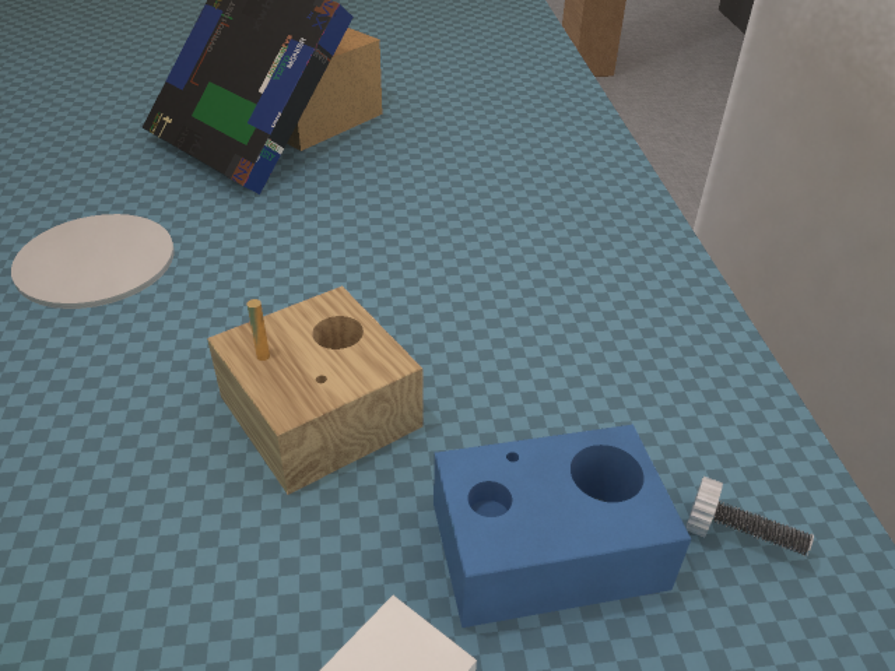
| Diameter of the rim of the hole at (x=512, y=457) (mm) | 5 millimeters |
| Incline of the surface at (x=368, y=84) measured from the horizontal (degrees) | 90° |
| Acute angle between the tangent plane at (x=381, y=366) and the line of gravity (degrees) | 90° |
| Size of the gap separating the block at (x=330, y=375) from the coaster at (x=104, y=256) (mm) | 104 millimeters |
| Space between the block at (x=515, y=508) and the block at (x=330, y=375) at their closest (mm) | 41 millimeters |
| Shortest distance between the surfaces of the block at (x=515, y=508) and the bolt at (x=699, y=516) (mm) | 13 millimeters |
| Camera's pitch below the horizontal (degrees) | 41° |
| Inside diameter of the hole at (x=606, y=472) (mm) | 29 millimeters |
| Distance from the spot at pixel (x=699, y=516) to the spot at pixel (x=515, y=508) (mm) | 80 millimeters |
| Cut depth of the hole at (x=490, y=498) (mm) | 12 millimeters |
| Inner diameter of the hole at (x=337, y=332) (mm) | 24 millimeters |
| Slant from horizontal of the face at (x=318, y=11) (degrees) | 45° |
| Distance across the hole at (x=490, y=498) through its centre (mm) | 17 millimeters |
